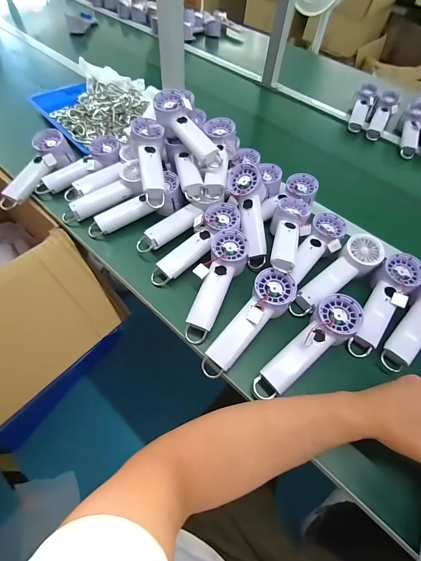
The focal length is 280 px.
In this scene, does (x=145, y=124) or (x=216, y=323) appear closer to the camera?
(x=216, y=323)

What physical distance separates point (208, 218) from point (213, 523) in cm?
48.6

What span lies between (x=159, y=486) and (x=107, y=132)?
70.2 cm

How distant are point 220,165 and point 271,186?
122mm

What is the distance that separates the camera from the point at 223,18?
4.309ft

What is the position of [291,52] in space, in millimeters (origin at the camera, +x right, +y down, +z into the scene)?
(442, -1234, 1533)

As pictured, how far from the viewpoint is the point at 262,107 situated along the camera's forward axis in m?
1.073

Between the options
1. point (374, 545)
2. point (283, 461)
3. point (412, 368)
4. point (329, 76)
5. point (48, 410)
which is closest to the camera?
point (283, 461)

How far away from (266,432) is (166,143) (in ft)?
1.815

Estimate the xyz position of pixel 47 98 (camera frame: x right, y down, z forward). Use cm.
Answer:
(-45.2, -50.6, 79.2)

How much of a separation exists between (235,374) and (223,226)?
257 millimetres

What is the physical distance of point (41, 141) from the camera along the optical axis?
607 mm

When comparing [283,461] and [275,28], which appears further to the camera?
[275,28]

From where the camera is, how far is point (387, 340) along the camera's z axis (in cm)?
44.4

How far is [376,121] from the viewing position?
0.863 m

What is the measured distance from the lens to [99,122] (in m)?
0.690

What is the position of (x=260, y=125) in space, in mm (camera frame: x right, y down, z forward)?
(200, -623, 1133)

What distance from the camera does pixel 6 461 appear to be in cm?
94.6

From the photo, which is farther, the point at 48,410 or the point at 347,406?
the point at 48,410

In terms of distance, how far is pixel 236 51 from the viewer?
1.292 metres

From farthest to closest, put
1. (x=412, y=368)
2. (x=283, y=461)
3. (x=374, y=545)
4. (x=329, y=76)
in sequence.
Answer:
(x=329, y=76) > (x=374, y=545) > (x=412, y=368) > (x=283, y=461)

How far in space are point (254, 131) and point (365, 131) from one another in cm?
45.4

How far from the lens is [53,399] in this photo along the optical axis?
1.015m
